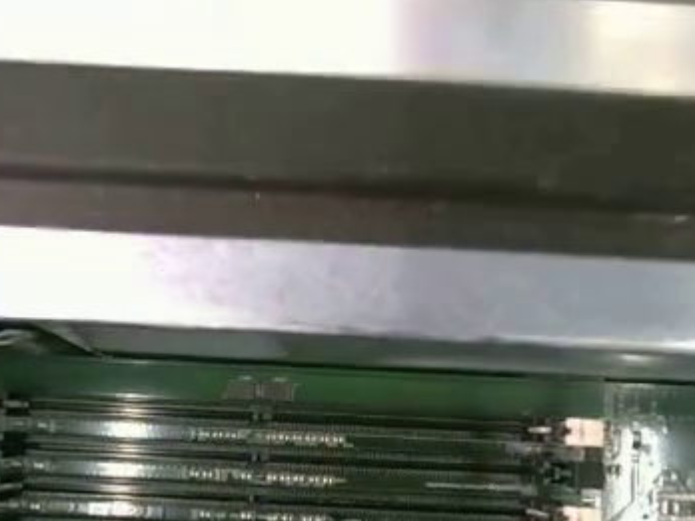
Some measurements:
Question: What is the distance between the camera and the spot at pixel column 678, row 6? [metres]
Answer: 0.25 m.

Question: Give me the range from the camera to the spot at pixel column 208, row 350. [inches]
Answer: Around 8 in.

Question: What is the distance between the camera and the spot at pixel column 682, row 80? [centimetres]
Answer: Approximately 25 cm.

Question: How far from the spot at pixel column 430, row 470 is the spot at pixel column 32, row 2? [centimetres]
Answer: It comes to 18 cm.

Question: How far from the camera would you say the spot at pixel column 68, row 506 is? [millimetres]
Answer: The camera is 193 mm from the spot at pixel column 68, row 506.

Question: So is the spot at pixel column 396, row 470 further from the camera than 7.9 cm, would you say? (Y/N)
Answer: Y

